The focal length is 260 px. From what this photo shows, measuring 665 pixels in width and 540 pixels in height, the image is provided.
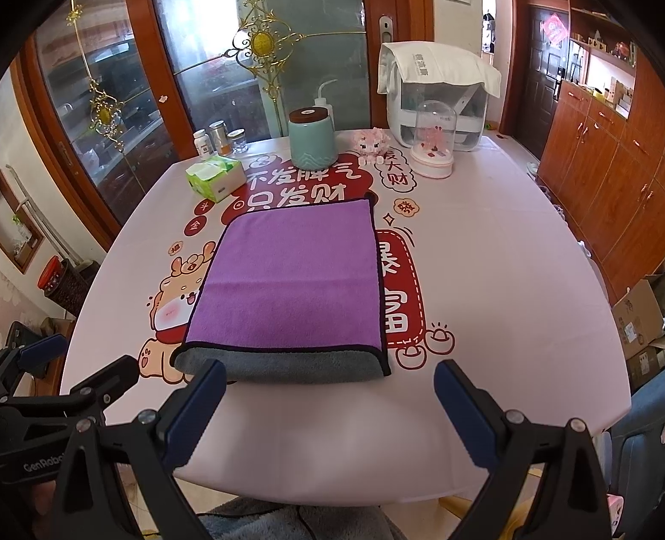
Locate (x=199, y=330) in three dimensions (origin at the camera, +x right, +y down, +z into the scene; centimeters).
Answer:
(-20.0, 8.8, 34.7)

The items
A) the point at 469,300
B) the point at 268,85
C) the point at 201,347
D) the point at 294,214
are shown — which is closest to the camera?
the point at 201,347

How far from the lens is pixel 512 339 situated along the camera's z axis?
0.298 m

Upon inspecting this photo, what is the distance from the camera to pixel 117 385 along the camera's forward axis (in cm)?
9.4

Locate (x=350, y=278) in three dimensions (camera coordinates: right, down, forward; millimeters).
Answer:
(26, 12, 383)

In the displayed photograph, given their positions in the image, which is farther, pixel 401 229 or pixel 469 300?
pixel 401 229

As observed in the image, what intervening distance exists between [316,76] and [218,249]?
608 millimetres

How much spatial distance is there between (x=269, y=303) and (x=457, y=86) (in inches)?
25.65

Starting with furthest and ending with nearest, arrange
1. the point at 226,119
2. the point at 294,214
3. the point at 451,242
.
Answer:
the point at 226,119
the point at 294,214
the point at 451,242

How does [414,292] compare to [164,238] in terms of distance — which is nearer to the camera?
[414,292]

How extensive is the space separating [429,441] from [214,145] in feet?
3.064

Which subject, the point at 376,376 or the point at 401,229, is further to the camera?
the point at 401,229

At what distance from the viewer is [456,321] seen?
1.068ft

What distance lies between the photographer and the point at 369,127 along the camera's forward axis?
779 millimetres

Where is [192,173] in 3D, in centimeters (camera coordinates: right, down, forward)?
(-33.6, -23.8, 53.7)

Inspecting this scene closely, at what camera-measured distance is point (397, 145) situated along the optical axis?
2.135ft

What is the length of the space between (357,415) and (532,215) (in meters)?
0.544

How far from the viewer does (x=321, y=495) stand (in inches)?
8.18

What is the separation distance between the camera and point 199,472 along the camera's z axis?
222 mm

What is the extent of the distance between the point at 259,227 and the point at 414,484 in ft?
1.552

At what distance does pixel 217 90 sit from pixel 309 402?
0.884m

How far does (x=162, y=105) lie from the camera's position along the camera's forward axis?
603 mm

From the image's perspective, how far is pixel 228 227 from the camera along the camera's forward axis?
1.586 ft
